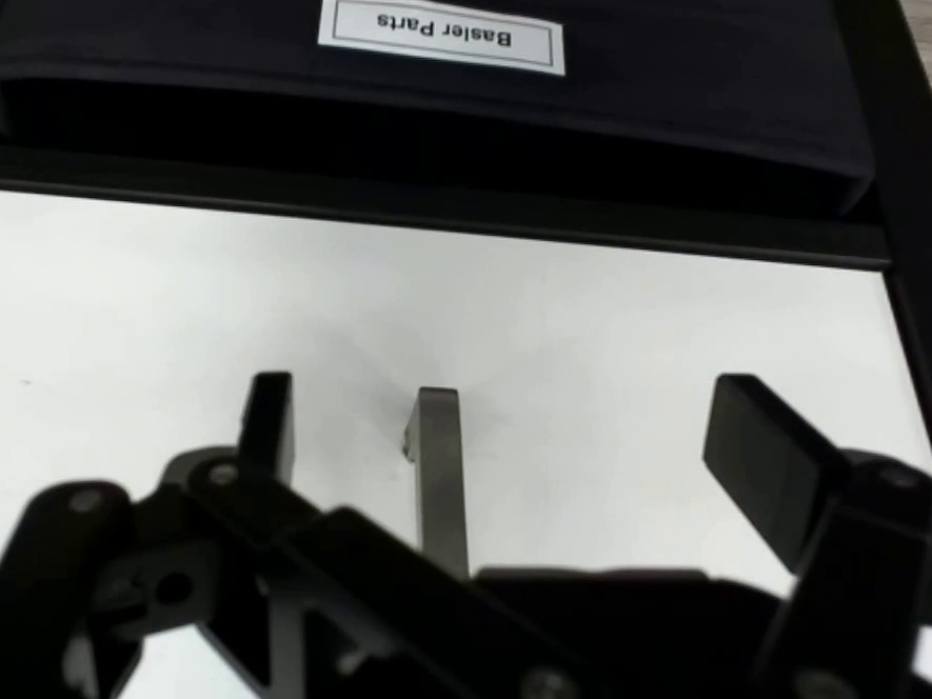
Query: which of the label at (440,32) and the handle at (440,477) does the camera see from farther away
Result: the label
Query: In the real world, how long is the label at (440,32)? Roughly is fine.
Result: 0.09 m
